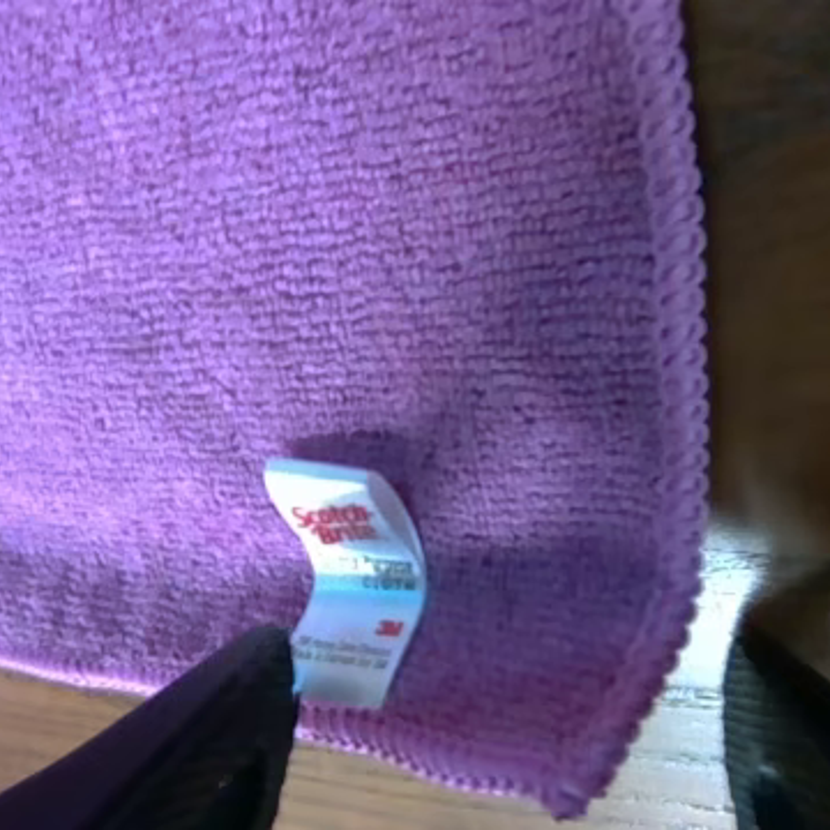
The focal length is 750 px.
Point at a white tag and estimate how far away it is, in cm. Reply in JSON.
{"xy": [337, 503], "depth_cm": 10.2}
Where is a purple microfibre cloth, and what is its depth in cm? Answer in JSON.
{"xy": [199, 238], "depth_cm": 10.0}
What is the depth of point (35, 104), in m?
0.103
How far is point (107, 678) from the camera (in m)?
0.134
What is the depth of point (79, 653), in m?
0.134
